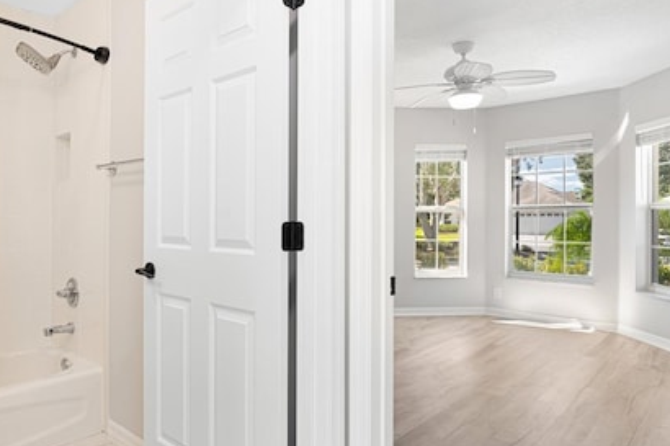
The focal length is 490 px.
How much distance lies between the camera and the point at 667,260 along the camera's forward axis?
490 cm

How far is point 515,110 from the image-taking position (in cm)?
594

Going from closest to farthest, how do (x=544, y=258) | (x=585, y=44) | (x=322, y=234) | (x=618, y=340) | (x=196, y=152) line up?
1. (x=322, y=234)
2. (x=196, y=152)
3. (x=585, y=44)
4. (x=618, y=340)
5. (x=544, y=258)

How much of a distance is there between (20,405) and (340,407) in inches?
70.4

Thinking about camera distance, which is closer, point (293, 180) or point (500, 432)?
point (293, 180)

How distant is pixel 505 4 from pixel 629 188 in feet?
9.18

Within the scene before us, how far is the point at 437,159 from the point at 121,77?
4.42 m

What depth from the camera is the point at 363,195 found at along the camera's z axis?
4.68 ft

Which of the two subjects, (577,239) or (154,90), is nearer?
(154,90)

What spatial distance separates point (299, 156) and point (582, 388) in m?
3.05

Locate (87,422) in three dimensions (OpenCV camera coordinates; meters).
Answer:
(-1.32, 1.06, 2.51)

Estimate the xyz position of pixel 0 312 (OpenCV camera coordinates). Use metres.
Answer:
(-2.04, 0.55, 2.85)

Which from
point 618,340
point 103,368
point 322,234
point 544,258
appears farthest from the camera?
point 544,258

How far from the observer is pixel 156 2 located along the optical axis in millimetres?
1956

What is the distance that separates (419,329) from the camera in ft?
17.6

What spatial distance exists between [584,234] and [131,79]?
503cm

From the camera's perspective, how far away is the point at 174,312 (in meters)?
1.85

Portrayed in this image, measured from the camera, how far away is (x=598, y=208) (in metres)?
5.43

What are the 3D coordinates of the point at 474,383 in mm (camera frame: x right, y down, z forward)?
(994, 1151, 3551)

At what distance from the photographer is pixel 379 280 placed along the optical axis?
1438 mm

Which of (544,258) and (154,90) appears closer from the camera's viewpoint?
(154,90)

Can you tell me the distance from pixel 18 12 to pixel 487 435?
374 centimetres

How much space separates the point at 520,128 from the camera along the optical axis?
233 inches
